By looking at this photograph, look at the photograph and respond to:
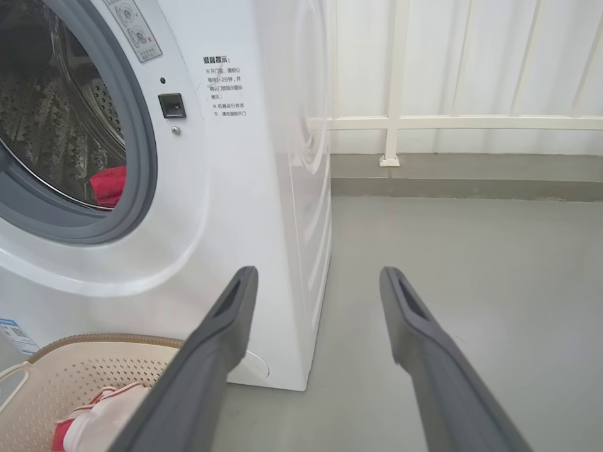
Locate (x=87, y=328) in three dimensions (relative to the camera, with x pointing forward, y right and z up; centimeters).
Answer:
(49.4, -35.1, -16.8)

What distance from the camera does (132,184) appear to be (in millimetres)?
347

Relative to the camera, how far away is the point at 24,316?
512 millimetres

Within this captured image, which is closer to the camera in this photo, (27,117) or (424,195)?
(27,117)

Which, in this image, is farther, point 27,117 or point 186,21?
point 27,117

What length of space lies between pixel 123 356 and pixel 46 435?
16.4 cm

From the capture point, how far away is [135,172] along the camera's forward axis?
1.110ft

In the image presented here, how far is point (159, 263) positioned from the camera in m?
0.405

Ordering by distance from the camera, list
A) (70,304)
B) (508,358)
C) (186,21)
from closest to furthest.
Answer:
(186,21) < (70,304) < (508,358)

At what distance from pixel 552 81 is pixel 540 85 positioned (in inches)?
1.42

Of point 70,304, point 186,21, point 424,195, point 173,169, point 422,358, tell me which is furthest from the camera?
point 424,195

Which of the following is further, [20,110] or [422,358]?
[20,110]

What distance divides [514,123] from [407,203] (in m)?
0.446

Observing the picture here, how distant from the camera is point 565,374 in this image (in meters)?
0.498

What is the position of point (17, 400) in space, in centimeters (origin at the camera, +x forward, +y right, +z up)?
(41.8, -41.3, -25.3)

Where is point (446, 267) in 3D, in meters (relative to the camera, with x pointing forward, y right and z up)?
(0.768, 0.366, -0.105)

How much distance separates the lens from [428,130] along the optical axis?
3.961 feet

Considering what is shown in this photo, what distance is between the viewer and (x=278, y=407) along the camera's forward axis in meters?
0.498

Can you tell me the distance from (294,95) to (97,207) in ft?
1.175

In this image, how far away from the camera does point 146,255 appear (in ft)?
1.329

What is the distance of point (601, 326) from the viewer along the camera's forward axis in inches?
22.65

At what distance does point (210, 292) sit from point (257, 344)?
10.8cm

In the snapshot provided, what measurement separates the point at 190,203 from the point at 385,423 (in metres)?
0.437
